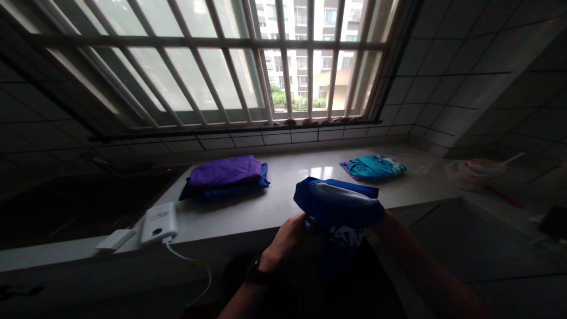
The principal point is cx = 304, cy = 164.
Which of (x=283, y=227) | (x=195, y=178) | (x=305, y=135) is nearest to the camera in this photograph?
(x=283, y=227)

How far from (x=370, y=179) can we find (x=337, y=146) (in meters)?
0.39

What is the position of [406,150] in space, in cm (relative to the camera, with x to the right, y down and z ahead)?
(56.7, -10.0, 77.4)

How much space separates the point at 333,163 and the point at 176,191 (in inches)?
26.79

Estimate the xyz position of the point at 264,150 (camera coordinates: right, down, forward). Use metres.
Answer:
(-0.229, -0.100, 0.784)

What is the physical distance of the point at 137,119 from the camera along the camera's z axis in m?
0.59

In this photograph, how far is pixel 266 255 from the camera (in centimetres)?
27.6

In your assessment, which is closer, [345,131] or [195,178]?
[195,178]

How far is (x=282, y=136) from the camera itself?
29.44 inches

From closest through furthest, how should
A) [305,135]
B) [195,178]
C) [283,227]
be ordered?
1. [283,227]
2. [195,178]
3. [305,135]

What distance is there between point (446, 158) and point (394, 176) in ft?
1.30

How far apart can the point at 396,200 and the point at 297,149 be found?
0.57m

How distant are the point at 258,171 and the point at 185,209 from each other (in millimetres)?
270

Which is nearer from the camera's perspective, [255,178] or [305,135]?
[255,178]

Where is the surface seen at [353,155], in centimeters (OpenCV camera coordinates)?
(26.1, -5.6, 74.1)

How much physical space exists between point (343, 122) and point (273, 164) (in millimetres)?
486

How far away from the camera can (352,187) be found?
0.710 feet

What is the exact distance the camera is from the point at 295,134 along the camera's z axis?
29.72 inches

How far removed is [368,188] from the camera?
21.4 cm

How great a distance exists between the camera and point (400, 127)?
854 millimetres

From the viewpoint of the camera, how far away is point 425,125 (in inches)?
30.89

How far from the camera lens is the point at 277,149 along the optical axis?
80.1 centimetres
